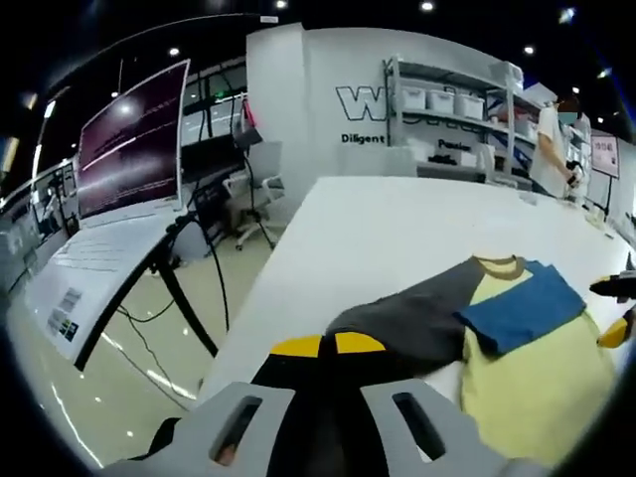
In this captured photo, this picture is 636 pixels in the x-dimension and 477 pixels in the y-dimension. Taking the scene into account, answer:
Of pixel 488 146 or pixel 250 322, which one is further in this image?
pixel 488 146

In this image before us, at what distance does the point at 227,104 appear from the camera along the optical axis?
2.610m

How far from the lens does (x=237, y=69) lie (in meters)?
2.311

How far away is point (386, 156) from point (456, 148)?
6.830 feet

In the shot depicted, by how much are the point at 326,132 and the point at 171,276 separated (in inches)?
96.51

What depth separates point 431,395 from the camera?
4.7 centimetres

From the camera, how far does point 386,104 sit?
216.0cm

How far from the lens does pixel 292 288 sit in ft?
0.996

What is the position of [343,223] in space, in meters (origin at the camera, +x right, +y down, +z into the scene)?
(0.050, -0.036, 0.503)

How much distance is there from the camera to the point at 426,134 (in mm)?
2250

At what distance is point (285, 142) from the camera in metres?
2.257

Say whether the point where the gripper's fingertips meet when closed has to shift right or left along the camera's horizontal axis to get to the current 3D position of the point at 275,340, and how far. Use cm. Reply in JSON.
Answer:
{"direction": "left", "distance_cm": 5.2}

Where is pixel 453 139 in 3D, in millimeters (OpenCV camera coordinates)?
(1771, -1328, 2216)

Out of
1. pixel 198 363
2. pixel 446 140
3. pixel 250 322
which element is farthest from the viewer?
pixel 446 140

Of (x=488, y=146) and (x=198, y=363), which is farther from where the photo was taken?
(x=488, y=146)

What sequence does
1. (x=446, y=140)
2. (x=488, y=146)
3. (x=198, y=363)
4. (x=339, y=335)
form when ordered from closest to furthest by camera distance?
(x=339, y=335), (x=198, y=363), (x=488, y=146), (x=446, y=140)

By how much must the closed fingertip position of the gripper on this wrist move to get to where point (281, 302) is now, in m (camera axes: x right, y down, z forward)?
(-0.054, 0.038, 0.153)

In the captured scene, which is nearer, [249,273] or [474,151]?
[249,273]

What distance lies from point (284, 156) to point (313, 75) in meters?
1.149

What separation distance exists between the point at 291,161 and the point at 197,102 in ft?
7.430

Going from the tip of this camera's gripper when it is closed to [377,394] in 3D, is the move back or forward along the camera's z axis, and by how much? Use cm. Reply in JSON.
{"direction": "back", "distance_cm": 7.3}

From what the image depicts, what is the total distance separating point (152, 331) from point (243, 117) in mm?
2270

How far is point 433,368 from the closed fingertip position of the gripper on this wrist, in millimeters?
148

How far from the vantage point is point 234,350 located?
204 millimetres

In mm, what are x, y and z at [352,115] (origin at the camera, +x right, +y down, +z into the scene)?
(367, -1507, 2273)

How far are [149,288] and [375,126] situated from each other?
3.027 m

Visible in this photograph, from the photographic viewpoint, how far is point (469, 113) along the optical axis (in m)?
1.502
